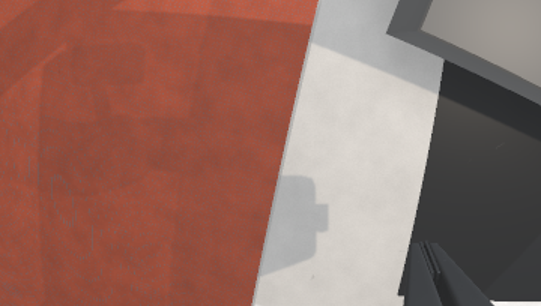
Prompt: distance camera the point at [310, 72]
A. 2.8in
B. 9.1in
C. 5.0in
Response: B

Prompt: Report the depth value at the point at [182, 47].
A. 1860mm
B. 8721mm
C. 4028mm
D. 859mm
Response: D

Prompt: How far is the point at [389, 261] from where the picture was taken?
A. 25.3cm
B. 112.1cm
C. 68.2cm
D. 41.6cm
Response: A

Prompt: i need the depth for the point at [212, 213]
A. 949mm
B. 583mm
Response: A

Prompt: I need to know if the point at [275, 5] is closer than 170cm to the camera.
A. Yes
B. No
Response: A

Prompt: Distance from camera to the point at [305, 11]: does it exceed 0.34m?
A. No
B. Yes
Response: B

